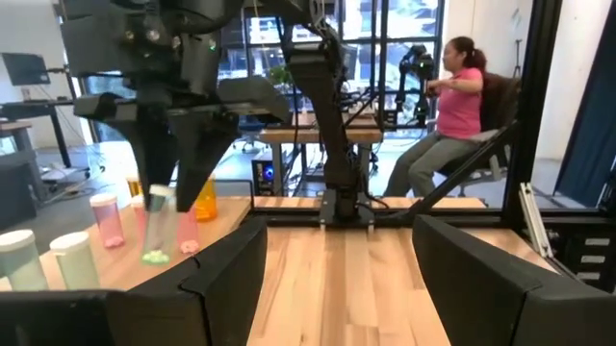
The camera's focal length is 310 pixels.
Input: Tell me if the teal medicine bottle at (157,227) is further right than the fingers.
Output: no
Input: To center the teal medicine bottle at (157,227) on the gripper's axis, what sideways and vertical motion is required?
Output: Shift 5.3 inches to the left and 2.8 inches down.
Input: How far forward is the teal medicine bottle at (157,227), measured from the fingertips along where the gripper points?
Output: Still 5.0 inches.
